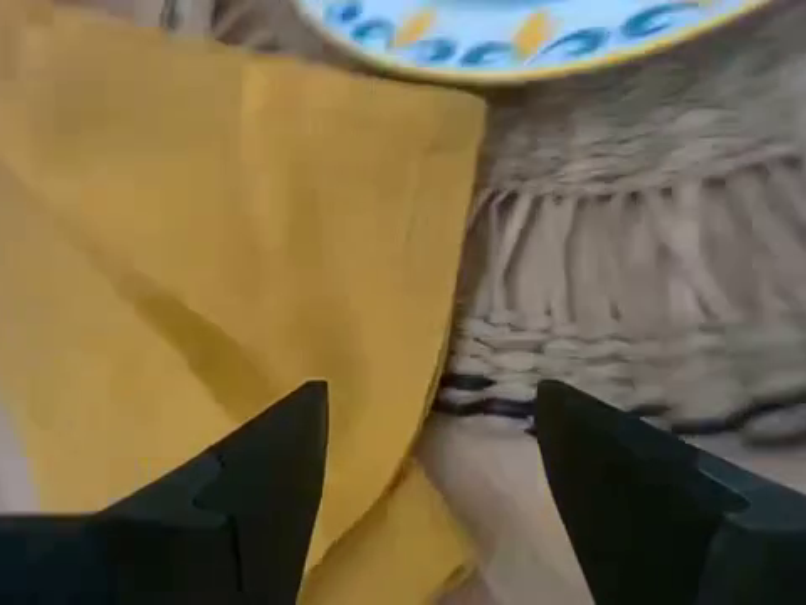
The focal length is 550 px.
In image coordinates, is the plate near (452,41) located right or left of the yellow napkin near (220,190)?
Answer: Right
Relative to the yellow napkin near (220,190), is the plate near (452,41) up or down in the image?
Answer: Up
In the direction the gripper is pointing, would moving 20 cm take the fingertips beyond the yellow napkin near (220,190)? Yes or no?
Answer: Yes
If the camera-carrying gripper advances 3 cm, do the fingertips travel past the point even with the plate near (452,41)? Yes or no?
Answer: No
